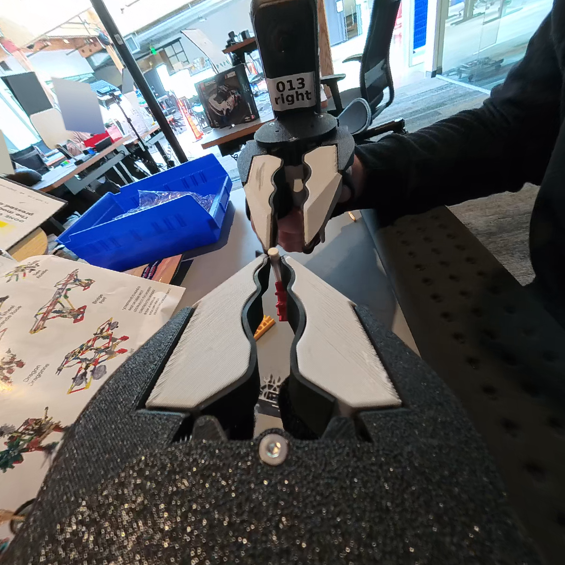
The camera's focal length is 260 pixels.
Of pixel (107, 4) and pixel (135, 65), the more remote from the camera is pixel (107, 4).
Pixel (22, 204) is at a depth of 10.7 inches.
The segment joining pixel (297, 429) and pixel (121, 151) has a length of 119.9 inches.
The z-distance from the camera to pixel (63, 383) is 5.7 inches.
